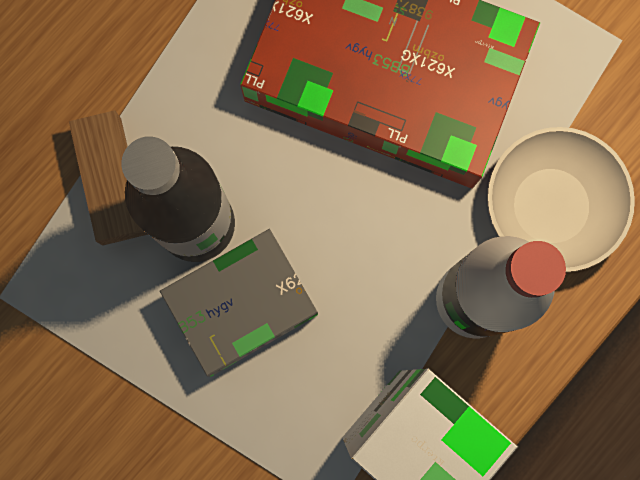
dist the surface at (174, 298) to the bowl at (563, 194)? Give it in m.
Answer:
0.306 m
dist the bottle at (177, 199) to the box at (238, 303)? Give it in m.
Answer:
0.159 m
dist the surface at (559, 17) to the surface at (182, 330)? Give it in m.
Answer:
0.383 m
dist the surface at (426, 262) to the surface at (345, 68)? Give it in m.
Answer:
0.160 m
